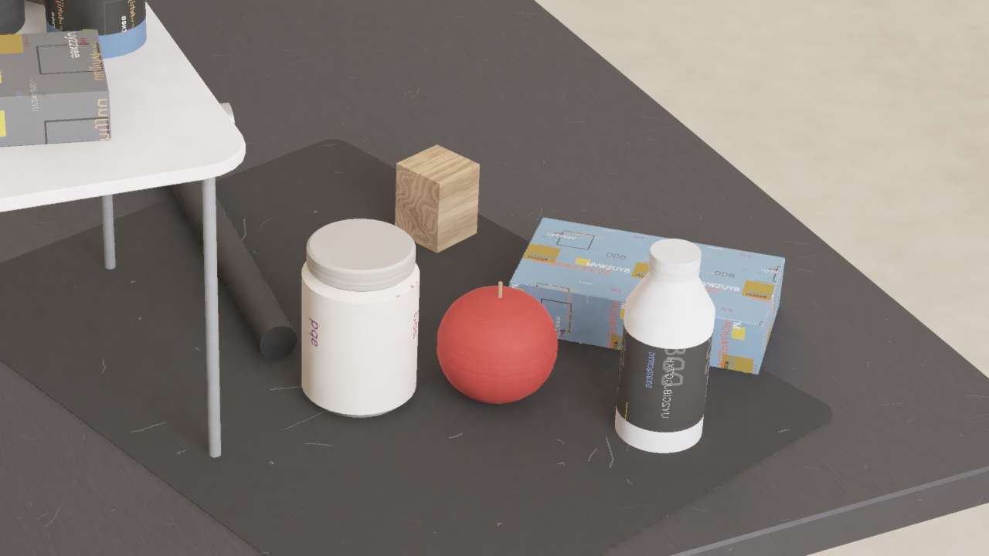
[INFO] lens-to-box at <614, 263> distance: 148 cm
[INFO] camera range to the block at <437, 198>: 154 cm
[INFO] the box at <614, 263> to the bottle at <665, 352> dist: 16 cm
